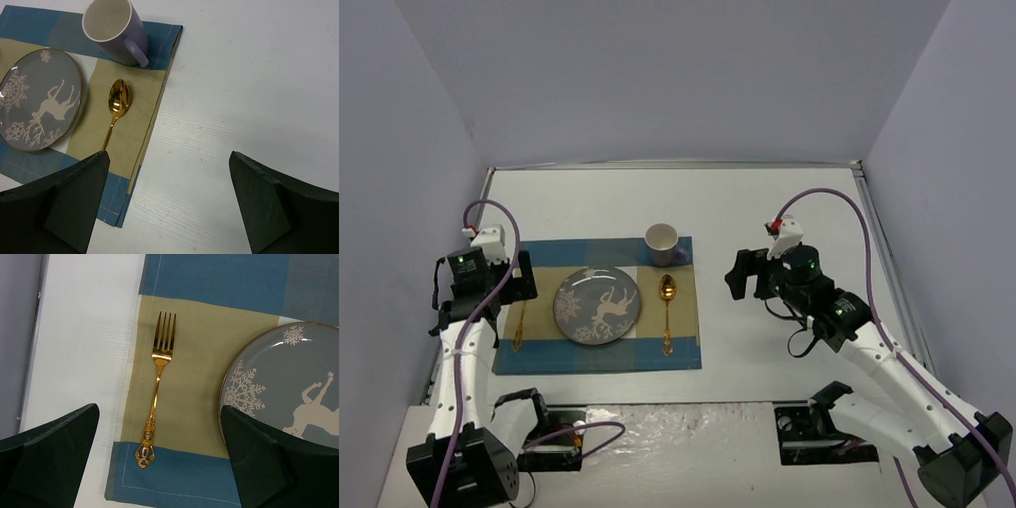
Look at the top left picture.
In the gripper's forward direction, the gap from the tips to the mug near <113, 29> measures 27.3 centimeters.
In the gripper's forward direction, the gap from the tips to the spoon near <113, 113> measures 17.4 centimeters.
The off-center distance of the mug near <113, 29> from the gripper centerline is 9.3 centimeters to the left.
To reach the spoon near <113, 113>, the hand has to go left.
